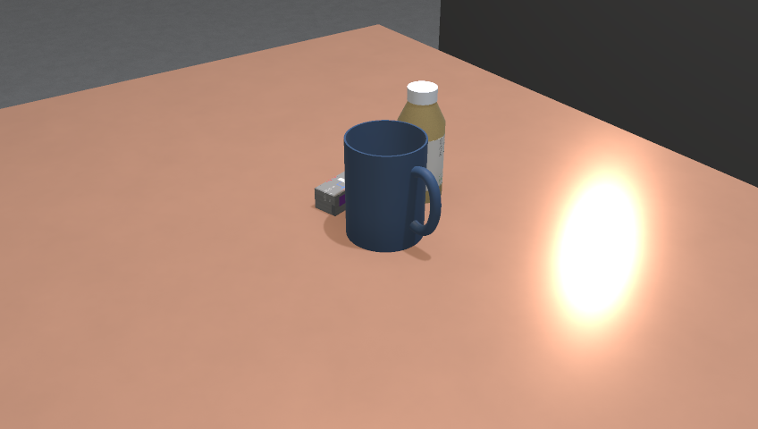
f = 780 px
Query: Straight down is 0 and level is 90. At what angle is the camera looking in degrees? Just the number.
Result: 59
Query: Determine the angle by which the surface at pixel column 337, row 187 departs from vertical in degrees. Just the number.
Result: 90
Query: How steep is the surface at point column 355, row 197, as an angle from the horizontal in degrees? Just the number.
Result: 90
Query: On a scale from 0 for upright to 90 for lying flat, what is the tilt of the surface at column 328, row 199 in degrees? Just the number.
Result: 1
